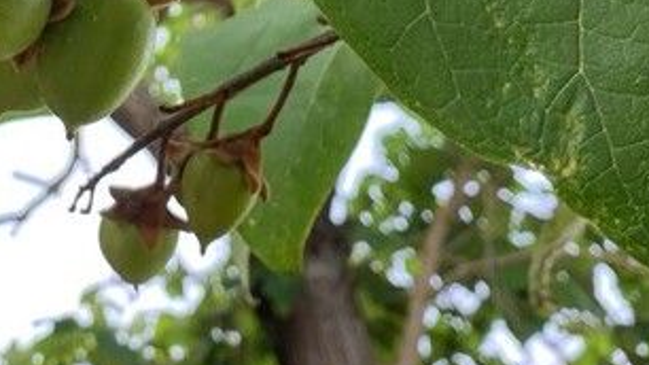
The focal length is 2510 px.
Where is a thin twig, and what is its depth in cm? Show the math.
Location: (202, 107)
Opposite edges: (71, 204), (329, 30)
Size in the image = √((329 − 71)² + (204 − 30)²) = 311 px
Actual size ≈ 8.4 cm
Depth = focal length × actual size ÷ size in the image = 2510 × 8.4 ÷ 311 = 67.8 cm
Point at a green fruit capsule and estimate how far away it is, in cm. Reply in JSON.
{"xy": [94, 51], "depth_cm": 61.4}
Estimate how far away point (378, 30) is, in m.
0.51
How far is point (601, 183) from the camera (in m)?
0.49
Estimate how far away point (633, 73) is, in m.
0.49
